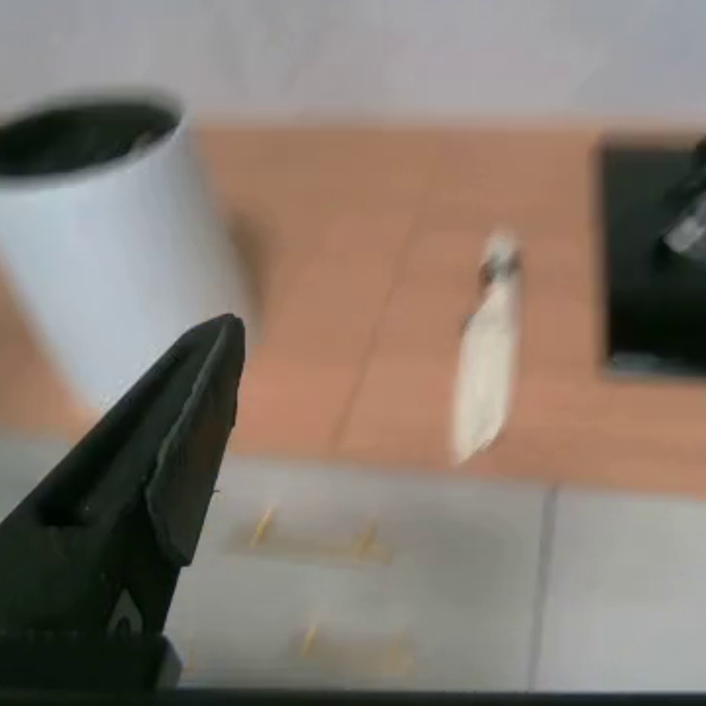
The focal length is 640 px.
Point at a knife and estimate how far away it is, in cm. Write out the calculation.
Pixel: (487, 373)
Edge pixels: (459, 345), (517, 353)
Size in the image = √((517 - 459)² + (353 - 345)²) = 59 px
Real size ≈ 4.7 cm
Distance = focal length × real size / size in the image = 640 × 4.7 / 59 = 51.0 cm
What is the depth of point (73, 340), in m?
0.427
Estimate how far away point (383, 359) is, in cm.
52.8
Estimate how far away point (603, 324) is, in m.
0.543
